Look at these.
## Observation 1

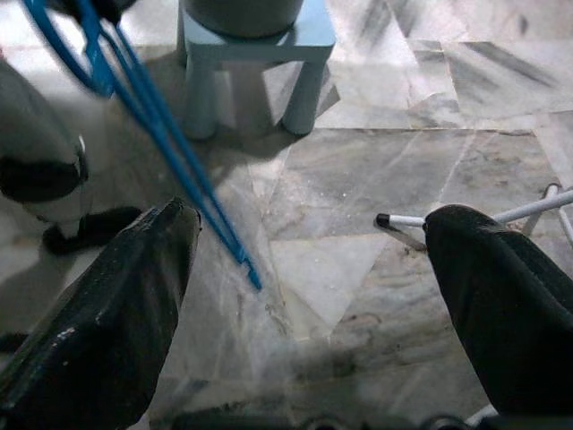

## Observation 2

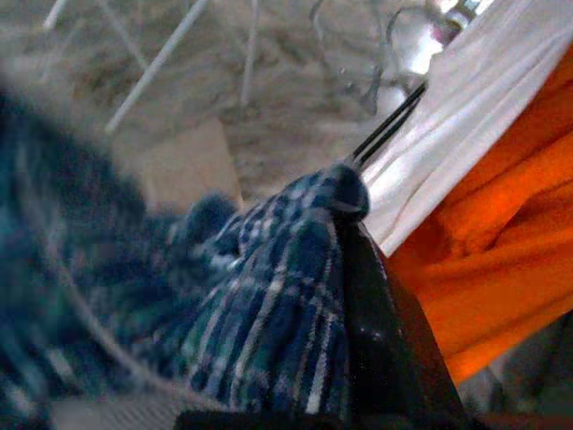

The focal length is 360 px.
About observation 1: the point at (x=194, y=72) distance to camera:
73.8 centimeters
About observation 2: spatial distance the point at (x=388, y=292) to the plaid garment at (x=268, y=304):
2.2 centimeters
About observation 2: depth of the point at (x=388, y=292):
6.6 centimeters
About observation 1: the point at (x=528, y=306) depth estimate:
6.3 centimeters
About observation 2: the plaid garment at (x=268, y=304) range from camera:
6.7 centimeters
